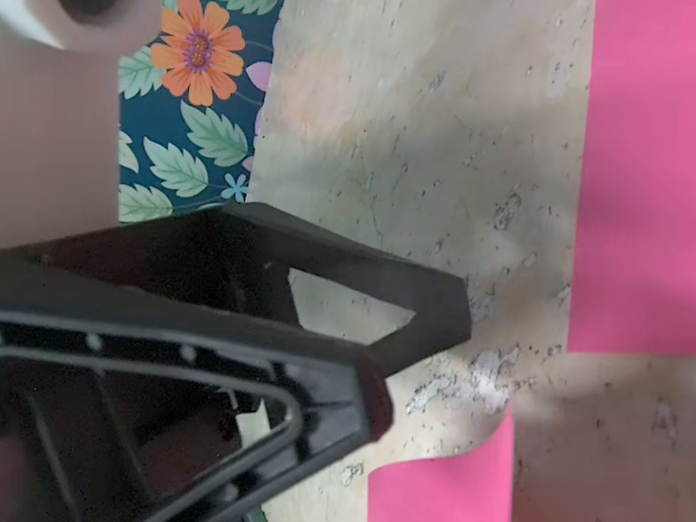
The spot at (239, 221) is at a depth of 17 cm.
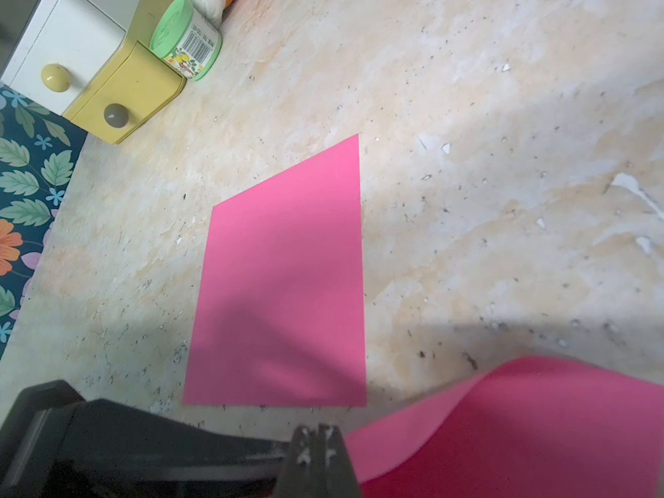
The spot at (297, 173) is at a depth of 23 cm.
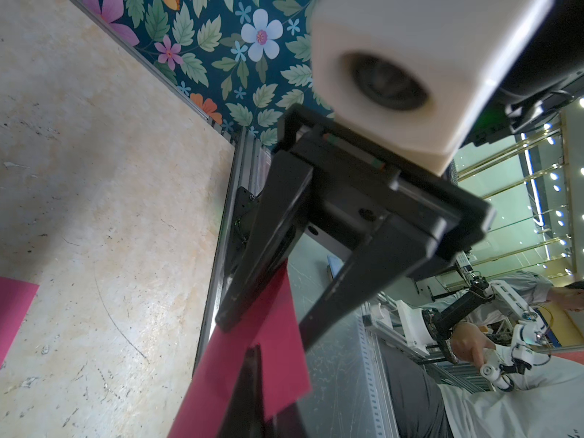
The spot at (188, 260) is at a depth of 36 cm.
